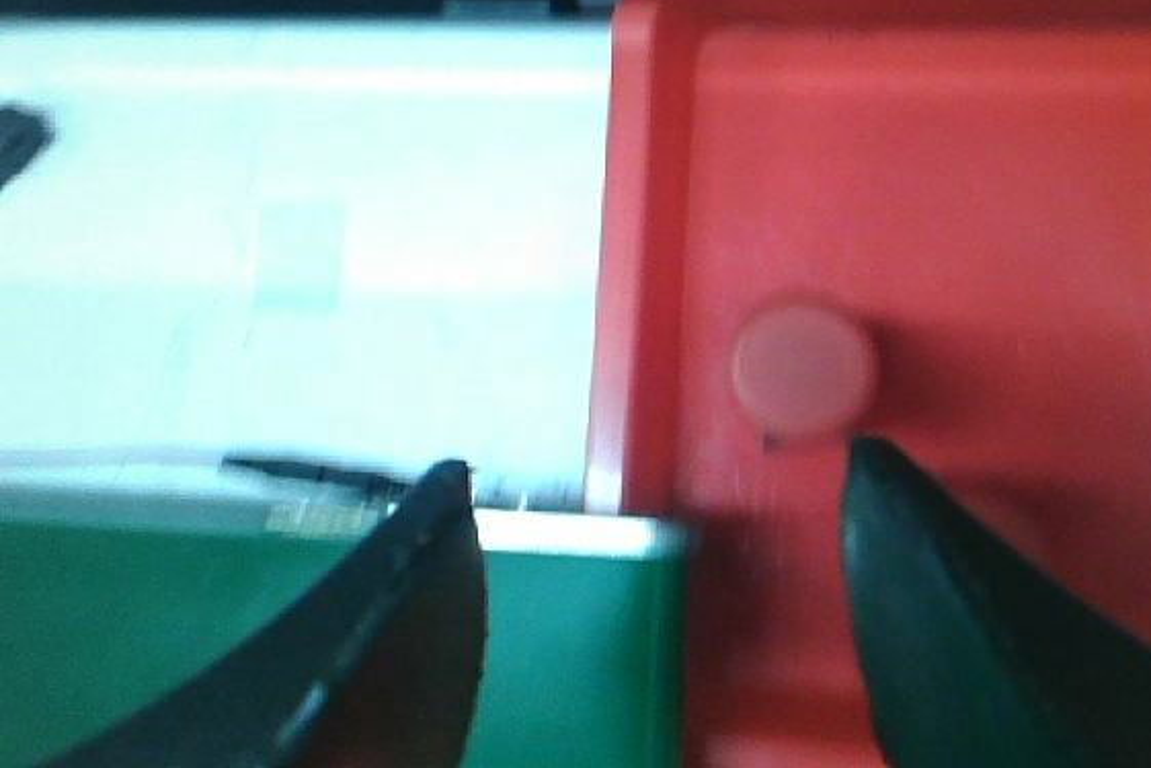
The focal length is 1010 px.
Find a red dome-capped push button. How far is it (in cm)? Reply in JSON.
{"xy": [805, 358], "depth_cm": 24.4}
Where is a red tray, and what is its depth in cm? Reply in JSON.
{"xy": [1047, 177], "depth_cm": 32.1}
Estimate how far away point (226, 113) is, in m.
0.36
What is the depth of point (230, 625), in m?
0.26
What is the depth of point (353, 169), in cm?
35.2
